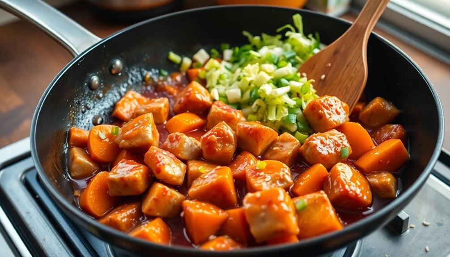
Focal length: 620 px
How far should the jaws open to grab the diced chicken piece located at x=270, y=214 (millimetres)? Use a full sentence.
To fit around the diced chicken piece located at x=270, y=214, the fingers should spread 33 mm.
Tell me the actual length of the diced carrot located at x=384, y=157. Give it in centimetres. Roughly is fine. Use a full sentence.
The span of the diced carrot located at x=384, y=157 along its longest direction is 4 cm.
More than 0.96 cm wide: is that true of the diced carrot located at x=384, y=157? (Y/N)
Y.
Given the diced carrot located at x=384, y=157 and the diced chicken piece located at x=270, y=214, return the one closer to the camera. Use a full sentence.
Depth-wise, of the diced carrot located at x=384, y=157 and the diced chicken piece located at x=270, y=214, the nearer is the diced chicken piece.
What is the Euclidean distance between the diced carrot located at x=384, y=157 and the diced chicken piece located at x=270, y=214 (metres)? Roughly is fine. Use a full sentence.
The diced chicken piece located at x=270, y=214 lies at a distance from the diced carrot located at x=384, y=157 of about 0.12 m.
